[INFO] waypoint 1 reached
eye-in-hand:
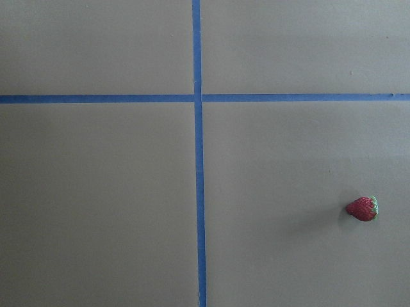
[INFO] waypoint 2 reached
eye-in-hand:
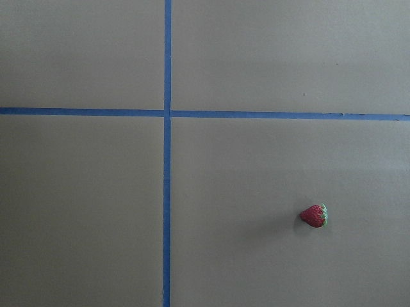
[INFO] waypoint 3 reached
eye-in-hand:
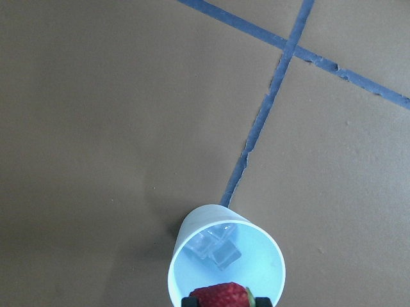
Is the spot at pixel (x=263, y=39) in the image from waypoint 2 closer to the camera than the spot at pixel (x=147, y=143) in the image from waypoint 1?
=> No.
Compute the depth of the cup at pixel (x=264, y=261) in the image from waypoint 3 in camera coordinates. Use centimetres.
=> Approx. 22.5 cm.
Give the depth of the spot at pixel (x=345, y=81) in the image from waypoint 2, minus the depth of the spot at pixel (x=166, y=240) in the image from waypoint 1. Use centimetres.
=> 7.9 cm.
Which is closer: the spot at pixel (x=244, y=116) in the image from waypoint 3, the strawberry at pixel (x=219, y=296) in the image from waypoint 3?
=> The strawberry at pixel (x=219, y=296) in the image from waypoint 3.
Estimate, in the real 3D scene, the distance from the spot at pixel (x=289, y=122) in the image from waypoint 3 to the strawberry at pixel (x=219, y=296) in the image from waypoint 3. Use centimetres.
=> Approx. 17.6 cm.
